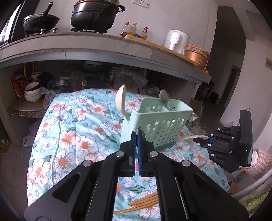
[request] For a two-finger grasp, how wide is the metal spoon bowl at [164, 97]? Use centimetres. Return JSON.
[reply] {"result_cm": 3.7}
